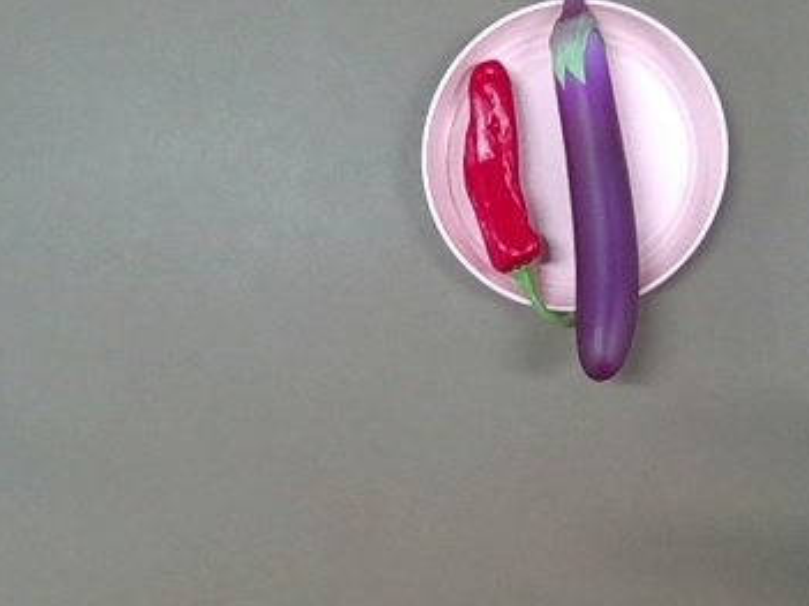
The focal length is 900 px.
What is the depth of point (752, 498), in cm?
63.1
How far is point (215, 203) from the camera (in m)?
0.627
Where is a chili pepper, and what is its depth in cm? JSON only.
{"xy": [489, 150], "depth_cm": 57.3}
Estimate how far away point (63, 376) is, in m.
0.653
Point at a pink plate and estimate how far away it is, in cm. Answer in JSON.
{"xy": [669, 109], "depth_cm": 58.8}
